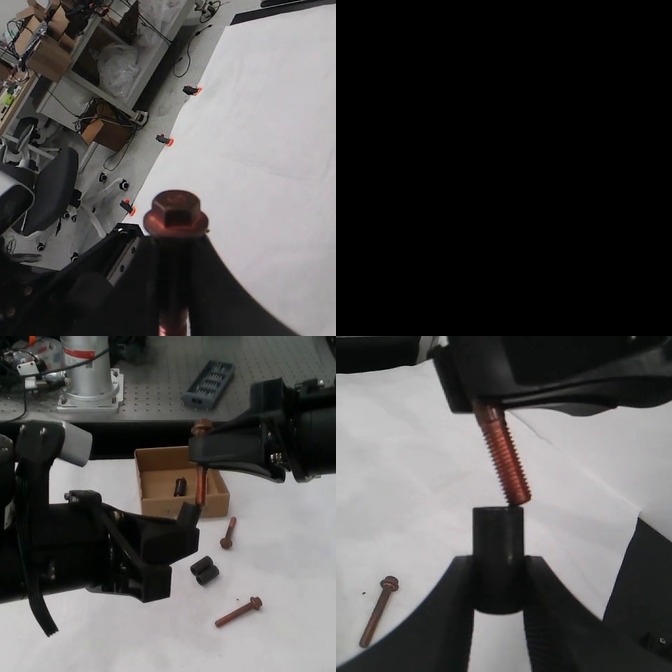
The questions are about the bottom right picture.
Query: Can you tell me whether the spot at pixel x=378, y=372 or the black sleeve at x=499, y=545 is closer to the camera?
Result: the black sleeve at x=499, y=545
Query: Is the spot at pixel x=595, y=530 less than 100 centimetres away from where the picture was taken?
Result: yes
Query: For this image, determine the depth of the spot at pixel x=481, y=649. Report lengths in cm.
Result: 38.9 centimetres
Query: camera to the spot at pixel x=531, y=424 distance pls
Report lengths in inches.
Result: 31.9 inches
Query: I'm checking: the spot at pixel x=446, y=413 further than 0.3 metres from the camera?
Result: yes
